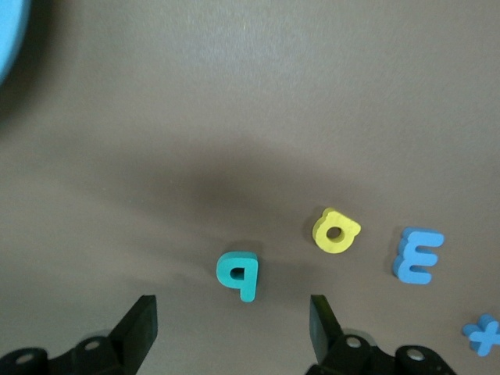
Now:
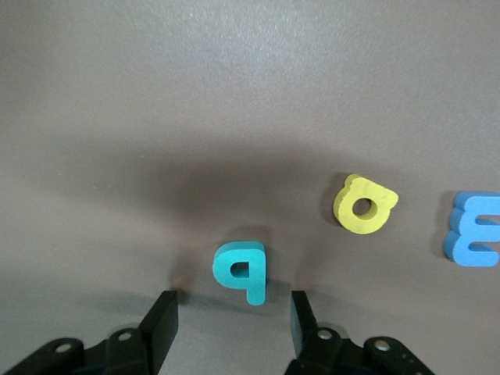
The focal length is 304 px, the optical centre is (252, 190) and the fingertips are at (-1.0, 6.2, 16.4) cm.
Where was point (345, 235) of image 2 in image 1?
[319, 253]
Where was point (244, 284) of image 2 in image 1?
[240, 285]
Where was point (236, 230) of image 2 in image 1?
[236, 241]
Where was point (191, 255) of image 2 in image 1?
[199, 259]
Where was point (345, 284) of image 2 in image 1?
[317, 291]
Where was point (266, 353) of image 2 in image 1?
[251, 342]
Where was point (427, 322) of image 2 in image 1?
[377, 324]
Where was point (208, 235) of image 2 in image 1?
[213, 244]
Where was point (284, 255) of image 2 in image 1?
[272, 265]
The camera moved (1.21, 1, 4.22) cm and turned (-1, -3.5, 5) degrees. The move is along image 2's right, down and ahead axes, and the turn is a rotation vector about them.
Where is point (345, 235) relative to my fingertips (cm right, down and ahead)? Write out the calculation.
Match in image 1: (319, 253)
Lens distortion: small
With the camera's turn undone = (319, 253) rotated by (1, 3.5, -5) degrees = (344, 241)
Shift in y = 241 - 235 = 6 px, too small to triangulate
Estimated depth ≈ 14.7 cm
Right of the camera = (x - centre x) * depth / focal length = (345 - 252) * 14.7 / 304 = 4.5 cm
Down from the camera = (y - centre y) * depth / focal length = (235 - 190) * 14.7 / 304 = 2.2 cm
From the fingertips = (right, down, depth) - fingertips = (4.5, 2.2, 14.7) - (-1.0, 6.2, 16.4) = (5.5, -4.0, -1.7) cm
Would closing now pinch that exact spot? no
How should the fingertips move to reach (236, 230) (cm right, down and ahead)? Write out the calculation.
Match in image 1: (236, 241)
Lens distortion: small
With the camera's turn undone = (236, 241) rotated by (1, 3.5, -5) degrees = (259, 236)
Shift in x = 259 - 236 = 23 px
Pixels from centre = 259 - 252 = 7 px
Depth = (focal length * move right - pixels from centre * move ahead) / shift = (304 * 1.21 - 7 * 4.22) / 23 = (367.84 - 29.54) / 23 = 338.3 / 23 = 14.7 cm
Right of the camera = (x - centre x) * depth / focal length = (236 - 252) * 14.7 / 304 = -0.8 cm
Down from the camera = (y - centre y) * depth / focal length = (230 - 190) * 14.7 / 304 = 1.9 cm
From the fingertips = (right, down, depth) - fingertips = (-0.8, 1.9, 14.7) - (-1.0, 6.2, 16.4) = (0.2, -4.3, -1.7) cm
Would closing now pinch that exact spot? no
